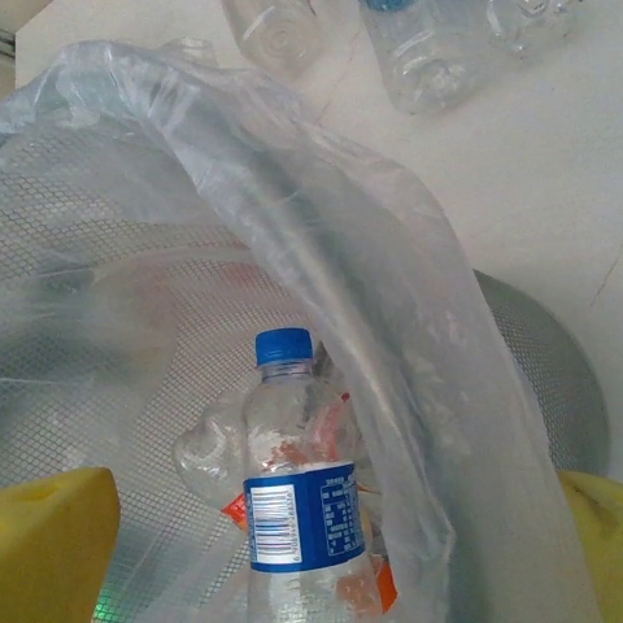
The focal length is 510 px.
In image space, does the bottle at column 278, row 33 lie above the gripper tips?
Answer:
yes
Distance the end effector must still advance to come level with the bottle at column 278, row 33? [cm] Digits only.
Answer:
39.0
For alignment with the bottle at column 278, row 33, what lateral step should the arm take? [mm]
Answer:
left 41
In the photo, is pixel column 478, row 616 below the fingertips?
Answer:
yes
